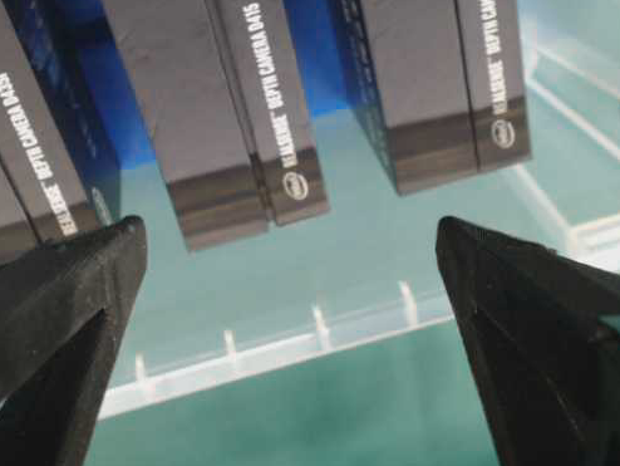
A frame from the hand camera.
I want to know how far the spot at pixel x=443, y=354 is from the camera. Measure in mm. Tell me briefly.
494 millimetres, roughly.
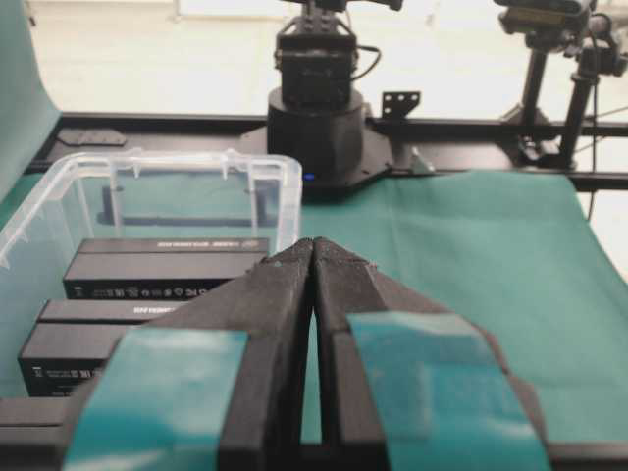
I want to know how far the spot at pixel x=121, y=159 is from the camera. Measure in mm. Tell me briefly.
504 millimetres, roughly.
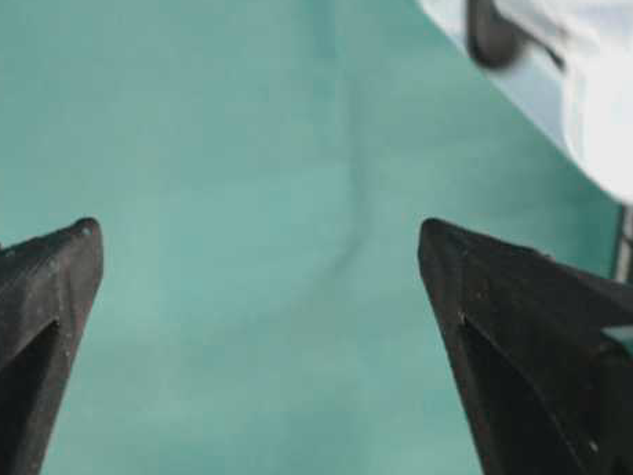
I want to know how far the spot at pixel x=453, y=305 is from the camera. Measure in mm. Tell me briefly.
148 millimetres, roughly.
